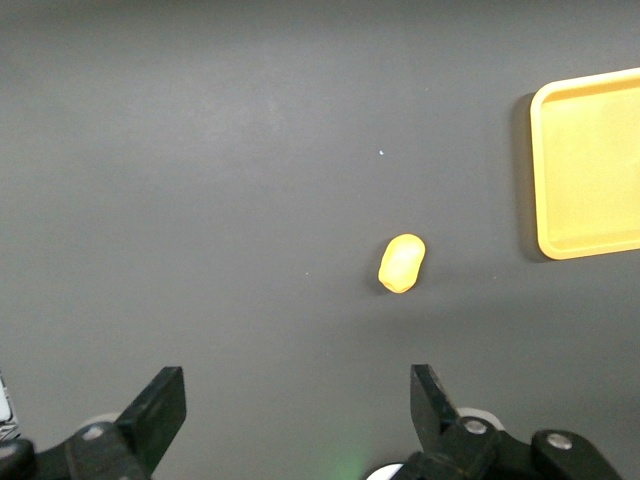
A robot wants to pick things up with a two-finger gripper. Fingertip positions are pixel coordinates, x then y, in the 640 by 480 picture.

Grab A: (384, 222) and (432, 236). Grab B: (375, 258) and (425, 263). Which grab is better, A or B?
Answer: B

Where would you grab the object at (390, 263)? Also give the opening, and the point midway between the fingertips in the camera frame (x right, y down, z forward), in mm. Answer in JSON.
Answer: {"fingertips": [[378, 254], [422, 269]], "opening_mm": 77, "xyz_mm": [125, 28, 625]}

